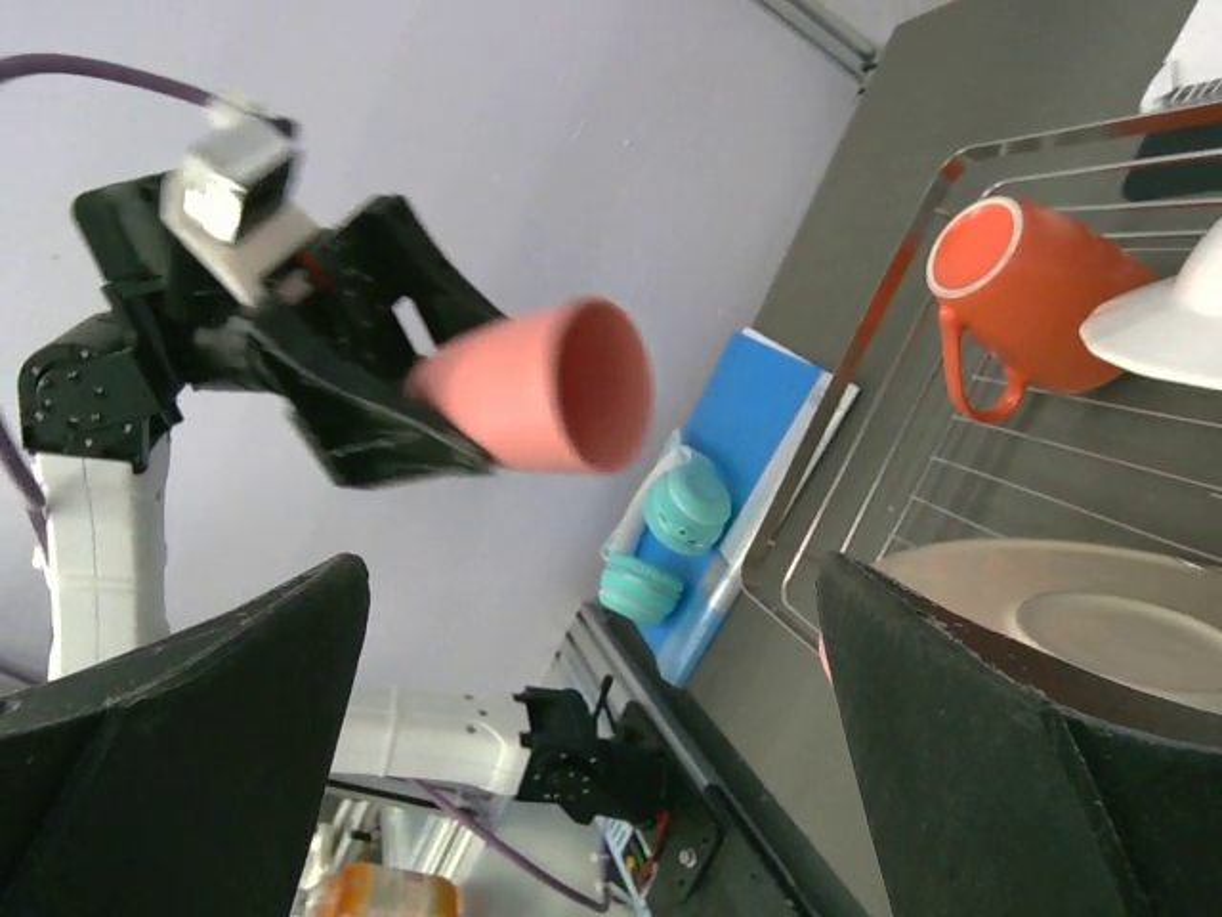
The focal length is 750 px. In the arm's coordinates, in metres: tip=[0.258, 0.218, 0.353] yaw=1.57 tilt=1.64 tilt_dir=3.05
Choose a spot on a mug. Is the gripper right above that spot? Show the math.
Mug: at (1041, 287)
Going straight down, the gripper lands: right of the picture
Offset right in the picture ≈ 0.063 m (measured in the arm's xy plane; from this camera angle, the point appears left of the landing spot)
Offset up in the picture ≈ 0.236 m
Picture right, in the arm's axes = (cos(yaw), sin(yaw)) = (cos(1.57), sin(1.57)) = (0.001, 1.000)
Picture up, in the arm's axes = (-sin(yaw), cos(yaw)) = (-1.000, 0.001)
Move = offset right × picture right + offset up × picture up = 0.063 × (0.001, 1.000) + 0.236 × (-1.000, 0.001) = (-0.236, 0.063) m
Goal = tip + move = (0.258, 0.218) + (-0.236, 0.063) = (0.022, 0.281) m
Distance to move = √((-0.236)² + 0.063²) = 0.244 m
Lined up (within 0.02 m)? 0.244 ≥ 0.02, so no
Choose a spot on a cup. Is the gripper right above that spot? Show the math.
Cup: at (545, 392)
Going straight down, the gripper lands: right of the picture
Offset right in the picture ≈ -0.070 m
Offset up in the picture ≈ 0.146 m
Picture right, in the arm's axes = (cos(yaw), sin(yaw)) = (cos(1.57), sin(1.57)) = (0.001, 1.000)
Picture up, in the arm's axes = (-sin(yaw), cos(yaw)) = (-1.000, 0.001)
Move = offset right × picture right + offset up × picture up = -0.070 × (0.001, 1.000) + 0.146 × (-1.000, 0.001) = (-0.146, -0.070) m
Goal = tip + move = (0.258, 0.218) + (-0.146, -0.070) = (0.112, 0.148) m
Distance to move = √((-0.146)² + (-0.070)²) = 0.162 m
Lined up (within 0.02 m)? 0.162 ≥ 0.02, so no
